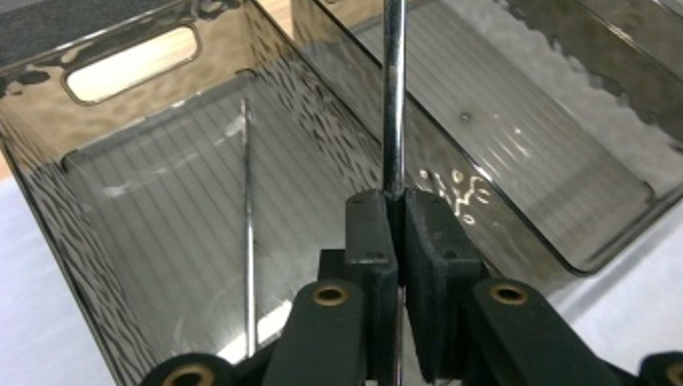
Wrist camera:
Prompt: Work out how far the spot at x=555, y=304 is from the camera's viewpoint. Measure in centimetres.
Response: About 26.4 centimeters.

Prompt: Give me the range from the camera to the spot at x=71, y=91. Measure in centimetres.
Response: About 26.9 centimeters.

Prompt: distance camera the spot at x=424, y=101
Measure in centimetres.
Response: About 33.4 centimeters.

